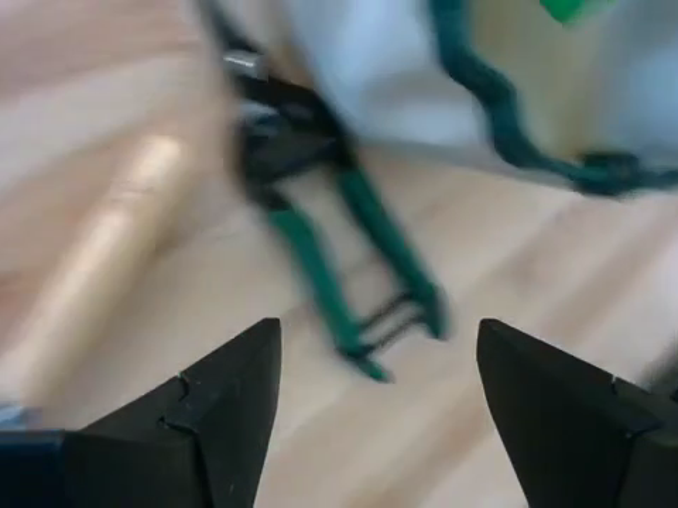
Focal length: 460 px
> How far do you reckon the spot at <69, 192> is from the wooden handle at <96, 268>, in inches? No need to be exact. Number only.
1
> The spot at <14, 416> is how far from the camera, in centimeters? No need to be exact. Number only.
14
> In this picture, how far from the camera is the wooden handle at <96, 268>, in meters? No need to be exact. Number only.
0.14
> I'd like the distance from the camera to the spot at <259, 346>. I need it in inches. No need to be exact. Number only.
3
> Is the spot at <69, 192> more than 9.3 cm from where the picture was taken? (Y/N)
Y
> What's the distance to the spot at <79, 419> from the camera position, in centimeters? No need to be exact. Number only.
15
